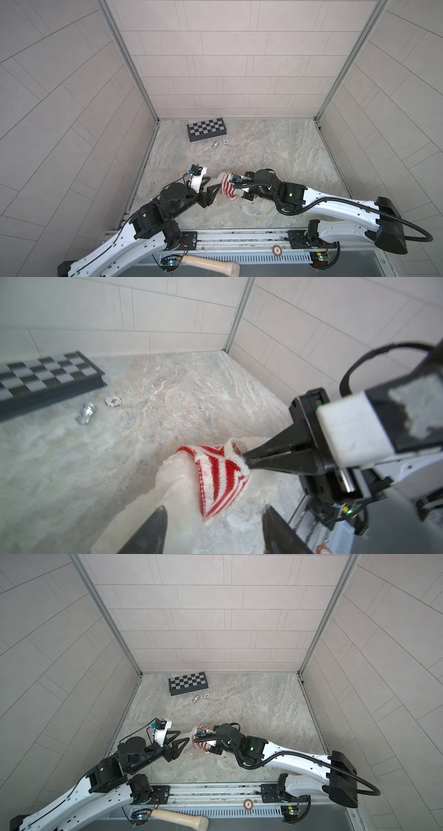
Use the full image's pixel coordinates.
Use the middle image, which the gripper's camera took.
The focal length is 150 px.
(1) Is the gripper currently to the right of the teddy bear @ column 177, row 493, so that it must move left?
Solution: yes
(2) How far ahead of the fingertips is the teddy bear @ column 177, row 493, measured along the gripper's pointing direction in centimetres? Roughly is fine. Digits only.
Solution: 5
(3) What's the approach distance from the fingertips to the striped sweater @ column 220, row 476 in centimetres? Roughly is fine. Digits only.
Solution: 6
